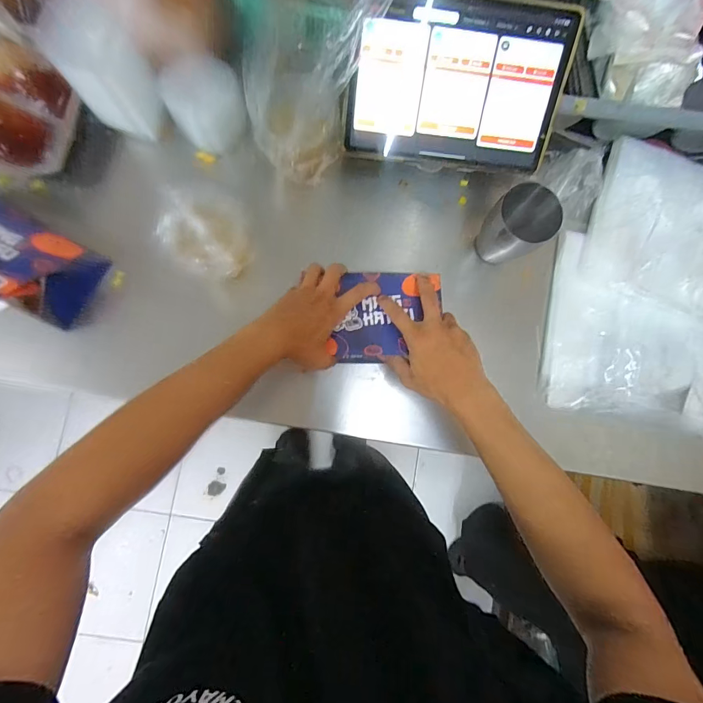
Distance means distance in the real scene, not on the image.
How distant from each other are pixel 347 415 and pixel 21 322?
0.494 meters

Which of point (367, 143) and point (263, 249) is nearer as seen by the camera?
point (367, 143)

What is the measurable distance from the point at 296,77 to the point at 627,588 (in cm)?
59.1

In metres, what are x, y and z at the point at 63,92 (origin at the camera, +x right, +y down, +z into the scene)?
(-0.369, -0.332, 0.489)

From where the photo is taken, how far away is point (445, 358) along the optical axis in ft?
1.342

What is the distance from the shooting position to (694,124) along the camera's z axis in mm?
533

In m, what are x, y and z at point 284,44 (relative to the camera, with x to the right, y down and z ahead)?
(-0.075, -0.340, 0.424)

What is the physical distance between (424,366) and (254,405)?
33.0 cm

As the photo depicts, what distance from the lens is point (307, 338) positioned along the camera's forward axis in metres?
0.406

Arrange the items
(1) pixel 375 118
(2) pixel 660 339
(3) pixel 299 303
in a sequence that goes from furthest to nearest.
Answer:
(2) pixel 660 339 → (1) pixel 375 118 → (3) pixel 299 303

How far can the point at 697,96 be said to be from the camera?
1.917ft

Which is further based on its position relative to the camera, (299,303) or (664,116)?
(664,116)

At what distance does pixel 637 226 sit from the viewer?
0.536 metres

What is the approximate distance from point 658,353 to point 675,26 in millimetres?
448

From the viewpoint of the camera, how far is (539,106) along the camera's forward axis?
0.469 m

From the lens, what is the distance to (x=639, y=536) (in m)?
0.957

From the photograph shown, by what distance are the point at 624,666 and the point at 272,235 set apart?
23.89 inches

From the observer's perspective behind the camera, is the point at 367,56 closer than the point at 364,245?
Yes

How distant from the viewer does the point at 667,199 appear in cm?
53.9

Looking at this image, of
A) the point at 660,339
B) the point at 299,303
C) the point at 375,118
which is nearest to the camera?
the point at 299,303

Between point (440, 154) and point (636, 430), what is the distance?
458 millimetres

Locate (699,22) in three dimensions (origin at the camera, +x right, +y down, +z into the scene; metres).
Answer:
(0.476, -0.451, 0.525)

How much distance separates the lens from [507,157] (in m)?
0.497
